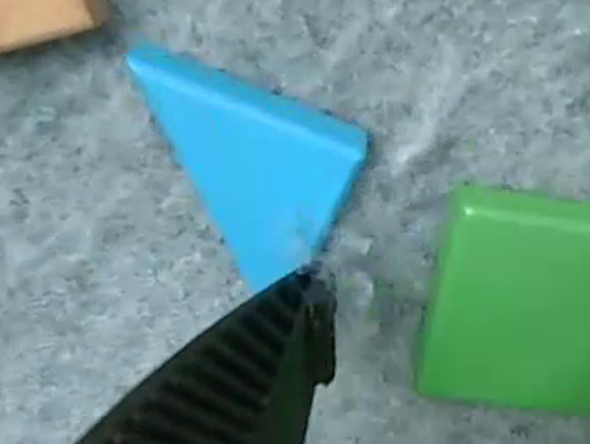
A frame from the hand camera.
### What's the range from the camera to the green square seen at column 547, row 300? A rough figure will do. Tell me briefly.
Somewhere near 117 mm.

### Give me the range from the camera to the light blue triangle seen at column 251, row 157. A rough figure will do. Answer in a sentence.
The light blue triangle seen at column 251, row 157 sits about 110 mm away.

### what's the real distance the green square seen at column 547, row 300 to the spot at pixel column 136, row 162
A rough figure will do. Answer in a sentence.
The distance is about 66 mm.

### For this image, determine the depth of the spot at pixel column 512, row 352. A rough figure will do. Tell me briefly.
Roughly 123 mm.

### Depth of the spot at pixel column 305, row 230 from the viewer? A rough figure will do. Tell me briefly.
Approximately 115 mm.

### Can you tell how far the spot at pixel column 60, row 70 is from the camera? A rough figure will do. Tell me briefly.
117 mm or so.

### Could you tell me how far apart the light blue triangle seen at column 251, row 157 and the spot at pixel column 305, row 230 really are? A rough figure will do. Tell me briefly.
Just about 14 mm.

